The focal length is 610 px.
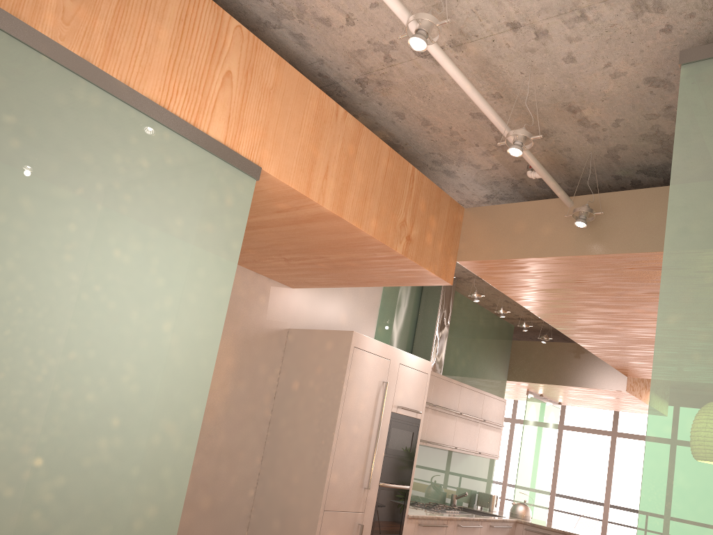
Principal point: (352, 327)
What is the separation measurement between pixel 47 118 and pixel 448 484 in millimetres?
6216

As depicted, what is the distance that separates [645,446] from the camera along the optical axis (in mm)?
2293

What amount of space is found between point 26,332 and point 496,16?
92.2 inches

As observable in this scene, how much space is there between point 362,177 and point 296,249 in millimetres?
820

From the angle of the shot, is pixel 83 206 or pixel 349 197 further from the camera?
pixel 349 197

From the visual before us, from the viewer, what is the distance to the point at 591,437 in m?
11.8

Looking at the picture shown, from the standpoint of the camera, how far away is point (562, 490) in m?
11.9

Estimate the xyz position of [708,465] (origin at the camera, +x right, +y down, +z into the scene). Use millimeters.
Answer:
(1248, 485, 2153)

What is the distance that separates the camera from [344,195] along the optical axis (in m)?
3.37

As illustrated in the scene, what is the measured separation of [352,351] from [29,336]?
2.91m

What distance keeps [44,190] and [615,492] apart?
37.7ft

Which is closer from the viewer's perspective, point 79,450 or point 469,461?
point 79,450

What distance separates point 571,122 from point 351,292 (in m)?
2.85

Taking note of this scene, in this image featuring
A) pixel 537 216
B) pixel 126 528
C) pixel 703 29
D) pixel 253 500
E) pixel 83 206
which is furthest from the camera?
pixel 253 500

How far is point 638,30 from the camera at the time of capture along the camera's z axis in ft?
8.74

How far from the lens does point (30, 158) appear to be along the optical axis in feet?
6.92

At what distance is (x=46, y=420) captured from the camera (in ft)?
7.14

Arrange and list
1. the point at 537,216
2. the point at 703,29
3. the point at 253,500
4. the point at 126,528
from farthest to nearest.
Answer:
the point at 253,500, the point at 537,216, the point at 703,29, the point at 126,528

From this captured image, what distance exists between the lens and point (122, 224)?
7.79 ft

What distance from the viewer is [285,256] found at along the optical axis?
4.32 meters

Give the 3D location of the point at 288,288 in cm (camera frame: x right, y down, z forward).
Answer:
(-54, -33, 525)

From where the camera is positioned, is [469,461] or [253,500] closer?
[253,500]

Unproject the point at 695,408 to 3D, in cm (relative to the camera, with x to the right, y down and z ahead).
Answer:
(124, 29, 222)
